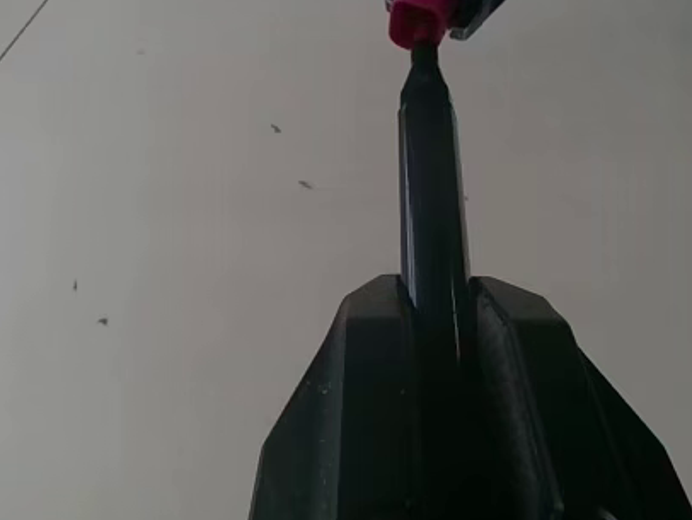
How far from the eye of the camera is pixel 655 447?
6.3 centimetres

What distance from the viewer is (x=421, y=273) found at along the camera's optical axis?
90mm

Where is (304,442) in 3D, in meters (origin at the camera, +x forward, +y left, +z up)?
(0.068, 0.004, -0.018)

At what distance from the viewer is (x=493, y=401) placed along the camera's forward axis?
2.92 inches

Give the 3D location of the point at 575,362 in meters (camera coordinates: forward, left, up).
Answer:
(0.068, -0.023, -0.010)

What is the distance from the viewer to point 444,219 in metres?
0.093

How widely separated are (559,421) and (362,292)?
0.036 metres

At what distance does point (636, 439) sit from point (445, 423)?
0.022 metres

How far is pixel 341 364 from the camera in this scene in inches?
2.79

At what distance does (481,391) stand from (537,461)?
0.019 metres

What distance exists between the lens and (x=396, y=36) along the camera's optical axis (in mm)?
114

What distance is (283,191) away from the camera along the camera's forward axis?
0.226 metres

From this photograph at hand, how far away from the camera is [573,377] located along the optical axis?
0.217 feet

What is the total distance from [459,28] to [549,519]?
0.083m

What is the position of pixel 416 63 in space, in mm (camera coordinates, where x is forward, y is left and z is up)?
(109, -12, 32)

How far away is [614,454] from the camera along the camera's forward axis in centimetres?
6.1
